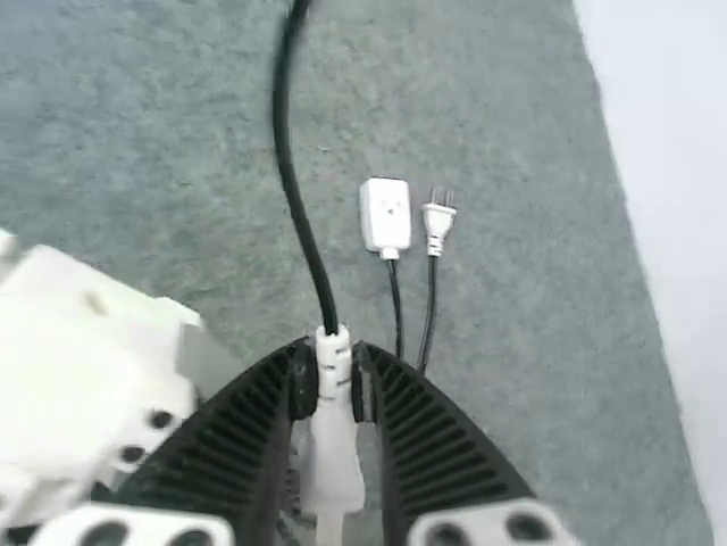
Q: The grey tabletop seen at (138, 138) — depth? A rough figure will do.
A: ~32cm
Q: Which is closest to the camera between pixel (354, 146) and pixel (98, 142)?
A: pixel (98, 142)
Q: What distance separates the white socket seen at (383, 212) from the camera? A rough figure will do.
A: ~36cm
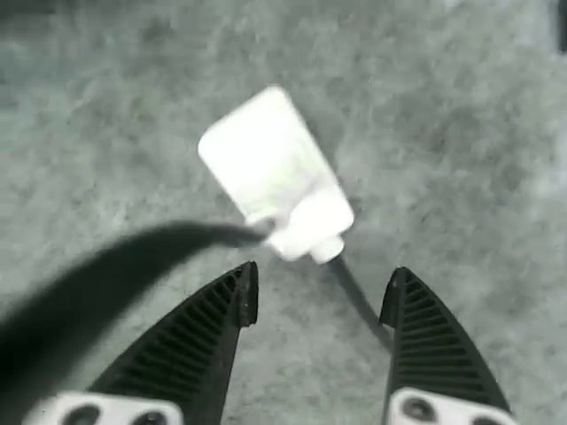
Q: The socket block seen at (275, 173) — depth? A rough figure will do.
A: ~13cm
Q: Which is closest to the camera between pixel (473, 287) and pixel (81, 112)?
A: pixel (81, 112)
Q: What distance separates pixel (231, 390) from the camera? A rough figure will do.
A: ~17cm
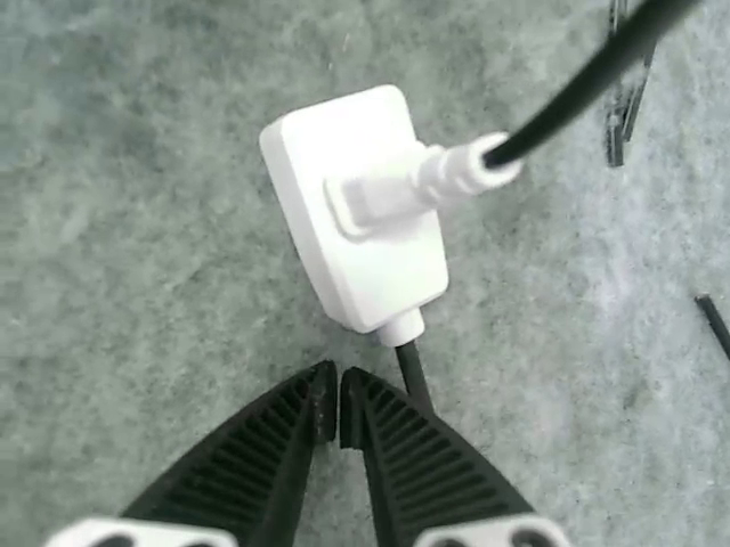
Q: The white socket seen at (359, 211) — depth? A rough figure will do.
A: ~11cm
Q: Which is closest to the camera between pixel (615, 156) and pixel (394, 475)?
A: pixel (394, 475)
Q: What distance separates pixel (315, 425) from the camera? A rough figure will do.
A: ~11cm
